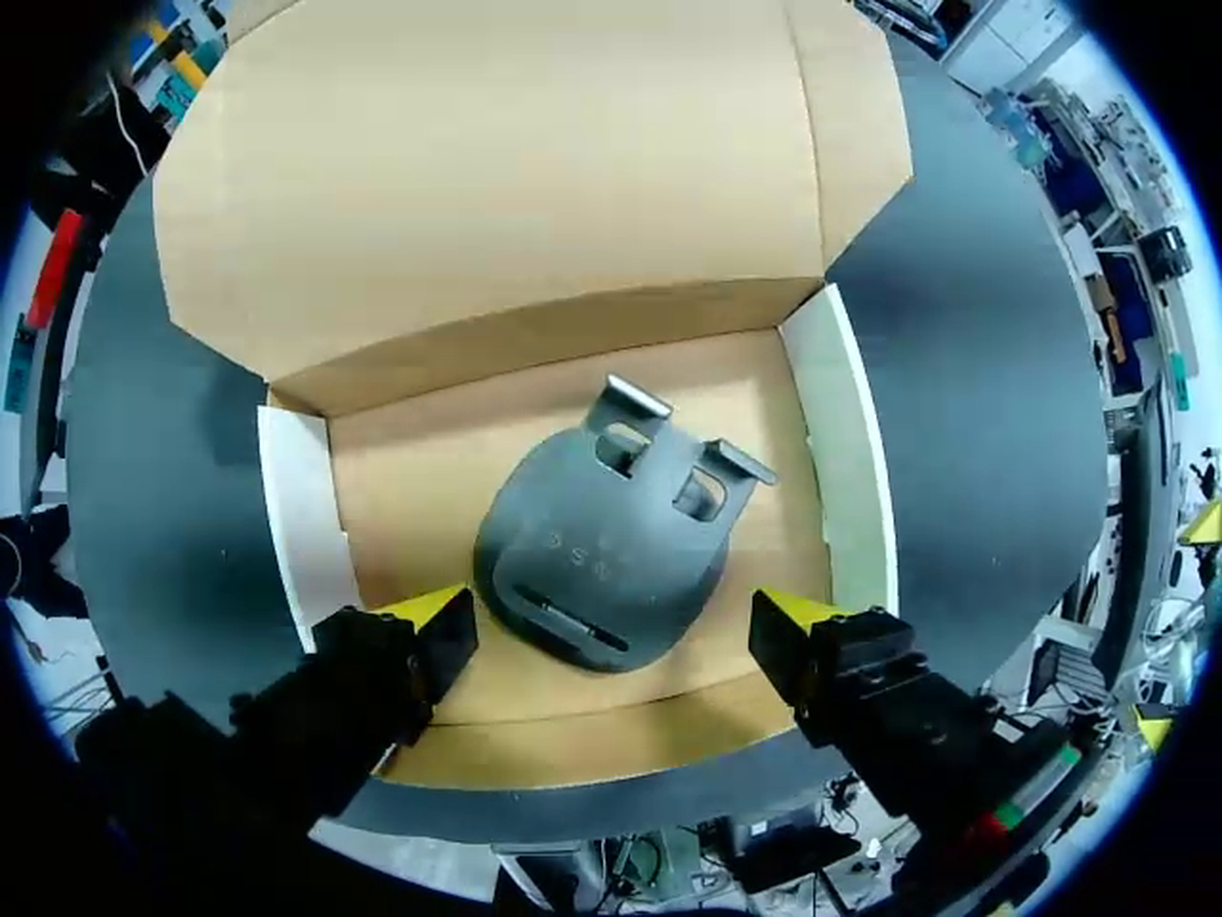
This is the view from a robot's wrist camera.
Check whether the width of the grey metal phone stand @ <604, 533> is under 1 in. no
